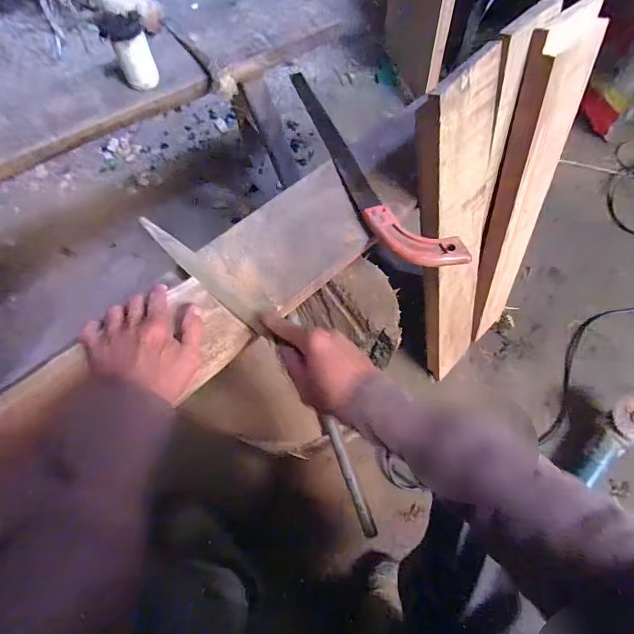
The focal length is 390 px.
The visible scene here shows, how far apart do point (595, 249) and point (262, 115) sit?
1.031 metres

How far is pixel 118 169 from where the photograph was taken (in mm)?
1203

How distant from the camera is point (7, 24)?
146.7cm

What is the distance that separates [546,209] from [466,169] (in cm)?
88.9

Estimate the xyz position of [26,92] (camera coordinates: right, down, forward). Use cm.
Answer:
(-104.3, -80.8, 140.1)

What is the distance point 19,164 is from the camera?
2.054ft

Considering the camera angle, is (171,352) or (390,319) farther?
(390,319)

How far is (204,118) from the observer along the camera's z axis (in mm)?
1287

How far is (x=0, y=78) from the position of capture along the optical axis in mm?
1346

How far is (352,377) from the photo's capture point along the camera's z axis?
0.369m

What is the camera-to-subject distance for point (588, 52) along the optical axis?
21.60 inches

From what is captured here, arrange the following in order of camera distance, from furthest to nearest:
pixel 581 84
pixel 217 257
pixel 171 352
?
pixel 581 84 > pixel 217 257 > pixel 171 352

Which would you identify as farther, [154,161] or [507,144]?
[154,161]

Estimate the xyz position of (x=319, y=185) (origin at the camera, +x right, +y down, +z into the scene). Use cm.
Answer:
(0.3, -19.3, 57.2)

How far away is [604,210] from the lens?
1151 millimetres

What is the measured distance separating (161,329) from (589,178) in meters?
1.364

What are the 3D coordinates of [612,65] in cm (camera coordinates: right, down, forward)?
(82.2, -70.0, 108.6)

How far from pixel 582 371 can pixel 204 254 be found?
3.201 ft

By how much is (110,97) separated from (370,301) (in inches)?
23.59

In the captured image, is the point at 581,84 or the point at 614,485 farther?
the point at 614,485

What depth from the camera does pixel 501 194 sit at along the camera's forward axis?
65.6 cm

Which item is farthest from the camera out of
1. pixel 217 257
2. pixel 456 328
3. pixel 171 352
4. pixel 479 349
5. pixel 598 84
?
pixel 598 84

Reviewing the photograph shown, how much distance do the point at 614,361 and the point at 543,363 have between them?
170 mm
